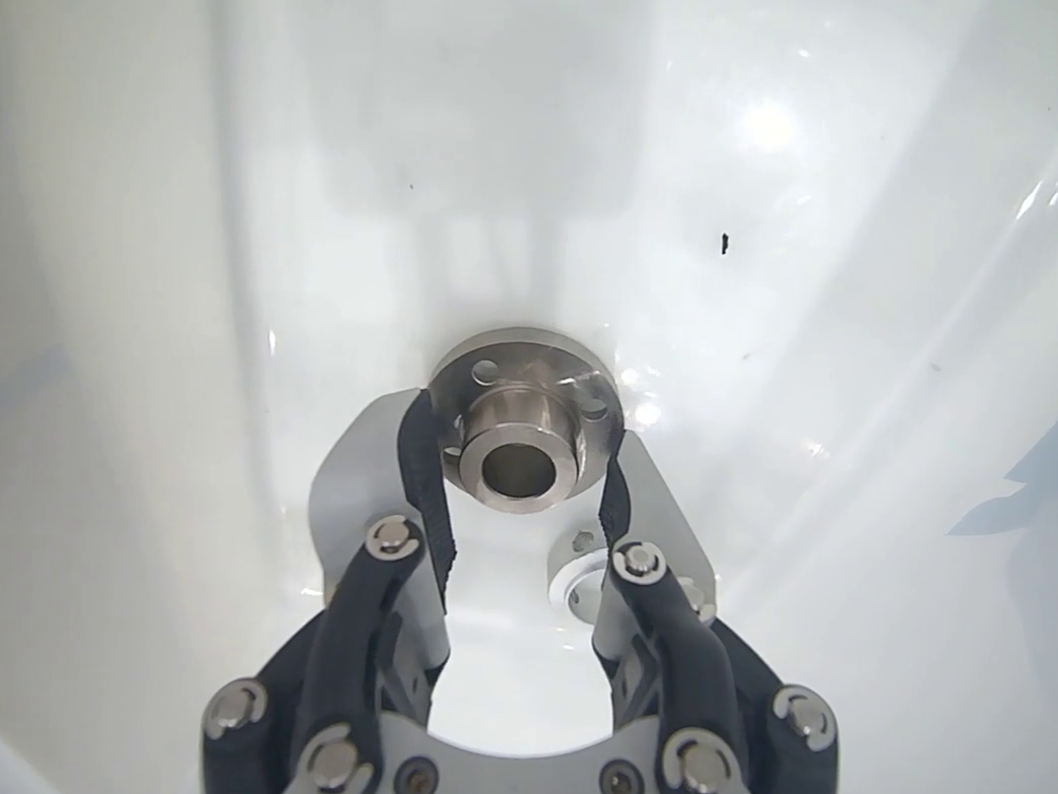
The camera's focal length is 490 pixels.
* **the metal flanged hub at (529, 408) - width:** 4.6 cm
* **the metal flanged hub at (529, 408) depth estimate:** 11.6 cm
